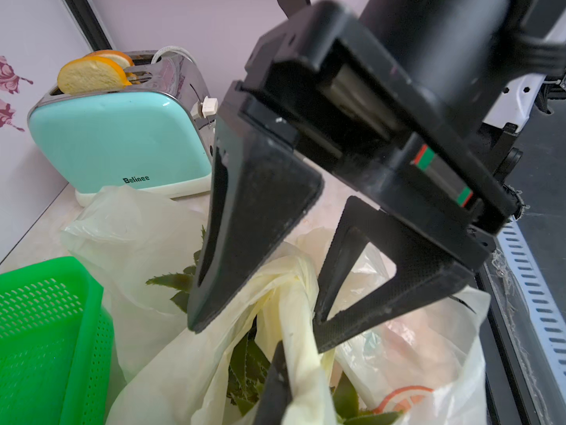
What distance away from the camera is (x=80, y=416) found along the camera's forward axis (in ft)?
0.80

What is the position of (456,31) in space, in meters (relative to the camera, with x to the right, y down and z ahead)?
(0.042, -0.041, 0.061)

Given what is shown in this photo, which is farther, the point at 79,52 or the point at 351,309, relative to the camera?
the point at 79,52

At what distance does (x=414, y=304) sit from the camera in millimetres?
93

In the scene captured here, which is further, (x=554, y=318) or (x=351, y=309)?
(x=554, y=318)

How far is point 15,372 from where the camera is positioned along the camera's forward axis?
352 millimetres

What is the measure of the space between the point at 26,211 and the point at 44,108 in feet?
0.83

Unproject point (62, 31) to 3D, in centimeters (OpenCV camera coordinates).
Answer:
(-48.1, -37.1, 58.0)

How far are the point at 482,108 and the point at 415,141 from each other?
27 millimetres

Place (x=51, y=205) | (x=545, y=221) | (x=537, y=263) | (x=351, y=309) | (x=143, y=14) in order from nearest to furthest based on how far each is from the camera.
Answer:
(x=351, y=309) < (x=537, y=263) < (x=545, y=221) < (x=51, y=205) < (x=143, y=14)

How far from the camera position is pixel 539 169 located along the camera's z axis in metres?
0.45

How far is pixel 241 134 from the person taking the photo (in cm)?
6.3

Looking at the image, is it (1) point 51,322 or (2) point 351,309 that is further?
(1) point 51,322

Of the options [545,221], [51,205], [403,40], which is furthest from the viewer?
[51,205]

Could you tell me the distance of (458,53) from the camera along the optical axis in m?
0.06

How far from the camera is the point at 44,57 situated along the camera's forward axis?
0.55 metres

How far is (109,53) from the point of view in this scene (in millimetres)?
430

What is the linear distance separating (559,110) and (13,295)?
38.94 inches

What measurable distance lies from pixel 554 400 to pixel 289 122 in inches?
16.04

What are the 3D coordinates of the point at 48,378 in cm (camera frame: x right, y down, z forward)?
(-29.2, 19.4, 34.3)

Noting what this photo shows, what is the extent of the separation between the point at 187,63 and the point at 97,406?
483 mm

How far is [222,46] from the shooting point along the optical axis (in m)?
0.62

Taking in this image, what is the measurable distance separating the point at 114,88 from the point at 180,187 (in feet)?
0.56
